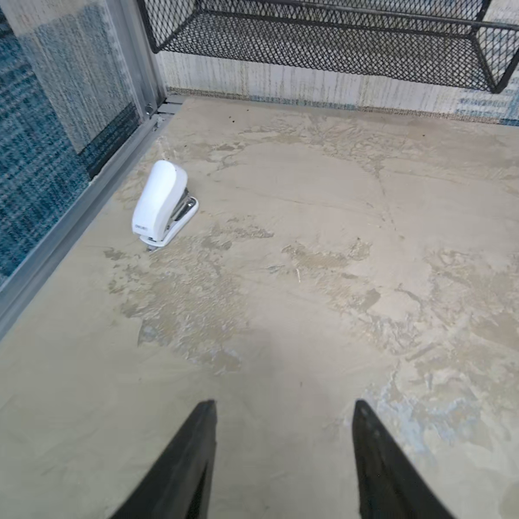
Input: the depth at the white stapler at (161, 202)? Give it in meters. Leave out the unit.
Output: 0.219
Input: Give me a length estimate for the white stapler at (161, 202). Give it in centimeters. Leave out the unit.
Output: 6.4
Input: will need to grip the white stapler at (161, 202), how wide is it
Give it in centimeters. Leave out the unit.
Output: 4.5
